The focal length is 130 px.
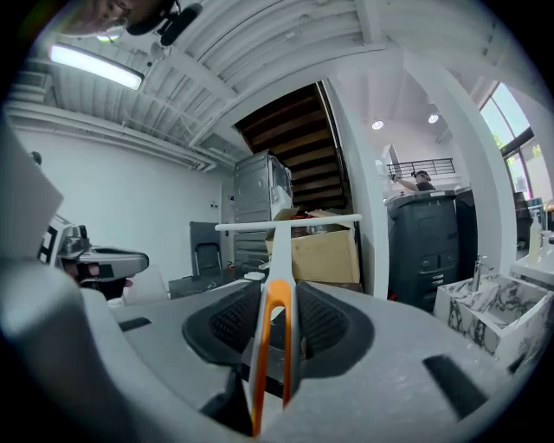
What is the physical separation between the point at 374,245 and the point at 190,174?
304.1 cm

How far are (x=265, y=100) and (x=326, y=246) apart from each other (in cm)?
166.6

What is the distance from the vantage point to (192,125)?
1588 mm

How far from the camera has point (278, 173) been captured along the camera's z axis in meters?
1.366

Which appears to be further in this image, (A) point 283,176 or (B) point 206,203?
(B) point 206,203

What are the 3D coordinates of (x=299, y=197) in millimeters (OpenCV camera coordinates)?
(402, -411, 2578)

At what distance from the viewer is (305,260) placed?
70.6cm

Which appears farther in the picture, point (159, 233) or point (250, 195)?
point (159, 233)

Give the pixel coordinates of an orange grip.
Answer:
[270,332]

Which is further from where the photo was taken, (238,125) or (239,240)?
(238,125)

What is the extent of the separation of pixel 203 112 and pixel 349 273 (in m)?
2.473

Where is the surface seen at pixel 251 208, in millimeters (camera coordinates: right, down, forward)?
(-275, -92, 1283)

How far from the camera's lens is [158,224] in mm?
1706

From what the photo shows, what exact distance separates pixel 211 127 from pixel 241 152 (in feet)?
3.018

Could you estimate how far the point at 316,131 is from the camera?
5.325ft

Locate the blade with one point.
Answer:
[286,225]

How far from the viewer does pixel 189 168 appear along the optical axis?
2.210m

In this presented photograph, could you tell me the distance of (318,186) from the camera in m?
2.255

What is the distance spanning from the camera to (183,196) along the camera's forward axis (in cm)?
211.9
